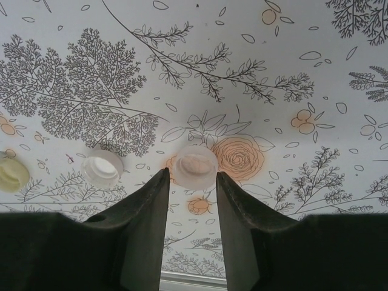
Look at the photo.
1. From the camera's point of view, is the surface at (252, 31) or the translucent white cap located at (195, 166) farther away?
the translucent white cap located at (195, 166)
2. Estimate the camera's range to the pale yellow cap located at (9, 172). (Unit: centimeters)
20.9 centimeters
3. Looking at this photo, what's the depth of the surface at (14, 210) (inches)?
9.4 inches
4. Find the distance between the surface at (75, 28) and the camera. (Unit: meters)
0.141 meters
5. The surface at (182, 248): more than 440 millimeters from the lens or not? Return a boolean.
false
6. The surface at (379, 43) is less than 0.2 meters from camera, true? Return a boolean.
true
